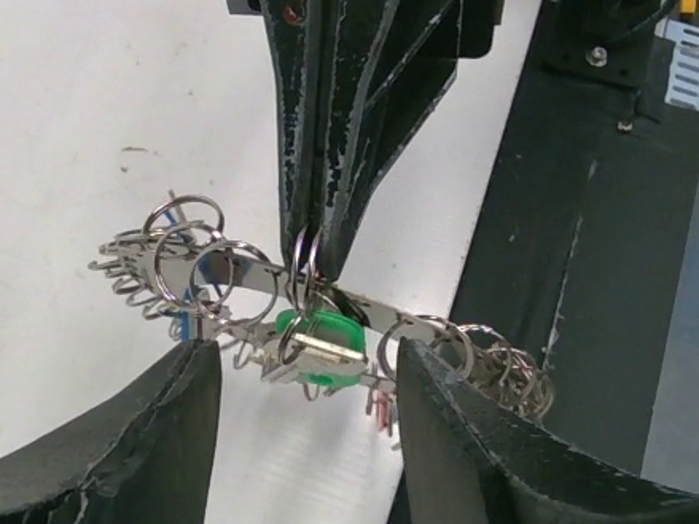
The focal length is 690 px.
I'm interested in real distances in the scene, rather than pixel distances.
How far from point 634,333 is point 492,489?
38.8 cm

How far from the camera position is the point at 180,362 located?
0.410 ft

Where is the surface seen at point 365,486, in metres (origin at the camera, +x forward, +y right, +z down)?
(0.388, 0.008, 0.126)

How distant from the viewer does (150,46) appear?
0.489 m

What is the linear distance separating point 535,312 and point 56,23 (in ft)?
1.289

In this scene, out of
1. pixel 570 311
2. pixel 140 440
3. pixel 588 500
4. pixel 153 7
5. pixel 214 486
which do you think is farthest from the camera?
pixel 153 7

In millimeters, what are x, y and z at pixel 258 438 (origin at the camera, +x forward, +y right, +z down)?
(396, -53, 102)

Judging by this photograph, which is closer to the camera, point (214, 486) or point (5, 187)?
point (214, 486)

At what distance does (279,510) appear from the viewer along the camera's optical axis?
382 millimetres

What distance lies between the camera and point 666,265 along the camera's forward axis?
17.47 inches

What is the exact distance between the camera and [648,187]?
1.518 feet

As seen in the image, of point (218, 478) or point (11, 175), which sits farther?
point (11, 175)

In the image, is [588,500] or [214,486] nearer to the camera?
[588,500]

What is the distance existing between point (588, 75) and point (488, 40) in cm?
33.1

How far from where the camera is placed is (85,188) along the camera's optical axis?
0.449 m

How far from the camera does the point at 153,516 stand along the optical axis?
88 mm

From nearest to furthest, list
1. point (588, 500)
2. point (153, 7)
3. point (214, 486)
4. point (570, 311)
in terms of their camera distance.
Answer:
1. point (588, 500)
2. point (214, 486)
3. point (570, 311)
4. point (153, 7)

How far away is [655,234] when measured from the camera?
1.479ft

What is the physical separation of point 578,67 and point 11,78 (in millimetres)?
399

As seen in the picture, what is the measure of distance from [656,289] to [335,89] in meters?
0.357

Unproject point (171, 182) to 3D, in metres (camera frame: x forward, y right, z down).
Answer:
(0.452, -0.118, -0.052)

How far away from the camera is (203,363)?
126 mm

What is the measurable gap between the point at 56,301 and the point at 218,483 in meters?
0.152
